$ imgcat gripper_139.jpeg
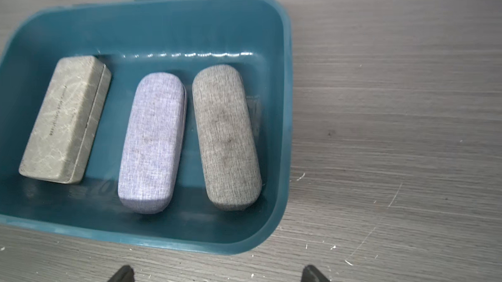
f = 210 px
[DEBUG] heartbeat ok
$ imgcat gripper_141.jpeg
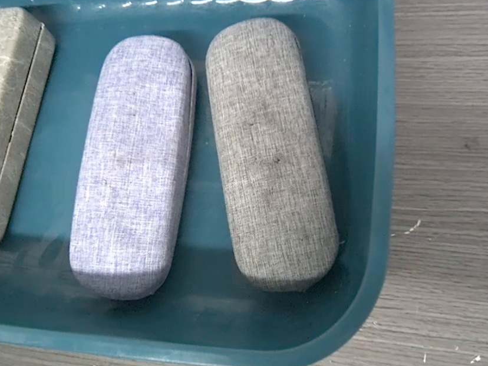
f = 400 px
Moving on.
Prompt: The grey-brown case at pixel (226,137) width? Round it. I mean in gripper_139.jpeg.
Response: 2in

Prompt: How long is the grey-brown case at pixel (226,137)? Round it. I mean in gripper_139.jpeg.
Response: 6in

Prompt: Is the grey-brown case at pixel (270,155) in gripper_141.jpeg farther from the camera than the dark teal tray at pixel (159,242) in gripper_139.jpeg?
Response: Yes

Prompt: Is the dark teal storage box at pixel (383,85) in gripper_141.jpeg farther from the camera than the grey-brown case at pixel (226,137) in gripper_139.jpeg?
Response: No

